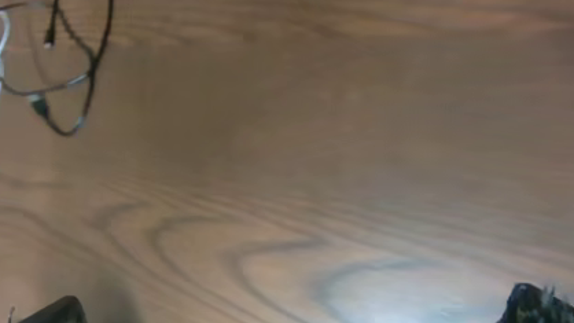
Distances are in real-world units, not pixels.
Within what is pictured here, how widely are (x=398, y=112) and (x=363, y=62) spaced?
0.055m

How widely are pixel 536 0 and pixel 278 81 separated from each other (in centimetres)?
21.8

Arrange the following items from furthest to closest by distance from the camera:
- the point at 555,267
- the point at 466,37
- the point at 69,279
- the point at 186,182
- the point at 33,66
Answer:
the point at 33,66 → the point at 69,279 → the point at 186,182 → the point at 466,37 → the point at 555,267

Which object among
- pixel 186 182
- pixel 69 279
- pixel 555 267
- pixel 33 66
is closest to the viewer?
pixel 555 267

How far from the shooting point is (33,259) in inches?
23.51

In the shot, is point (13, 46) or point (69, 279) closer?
point (69, 279)

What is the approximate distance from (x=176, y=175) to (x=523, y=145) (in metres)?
0.331

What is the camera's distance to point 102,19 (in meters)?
0.576

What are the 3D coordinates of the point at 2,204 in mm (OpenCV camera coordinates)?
(-423, 63, 652)

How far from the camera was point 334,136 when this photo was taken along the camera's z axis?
0.390 metres

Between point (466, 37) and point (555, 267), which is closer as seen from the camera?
point (555, 267)

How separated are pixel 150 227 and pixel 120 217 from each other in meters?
0.052

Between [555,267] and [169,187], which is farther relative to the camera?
[169,187]

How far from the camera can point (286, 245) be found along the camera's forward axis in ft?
1.317

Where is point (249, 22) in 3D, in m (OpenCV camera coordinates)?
(-0.038, -0.140, 0.453)

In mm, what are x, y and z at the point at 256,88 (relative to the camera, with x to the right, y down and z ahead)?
(-30, -71, 439)

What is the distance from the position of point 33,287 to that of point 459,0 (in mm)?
610

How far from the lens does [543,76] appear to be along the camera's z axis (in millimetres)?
314

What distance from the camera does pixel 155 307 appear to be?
1.553 feet

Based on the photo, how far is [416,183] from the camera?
35.0 cm

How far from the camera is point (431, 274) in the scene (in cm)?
33.5

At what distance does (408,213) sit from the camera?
35.0cm

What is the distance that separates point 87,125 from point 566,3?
522 millimetres
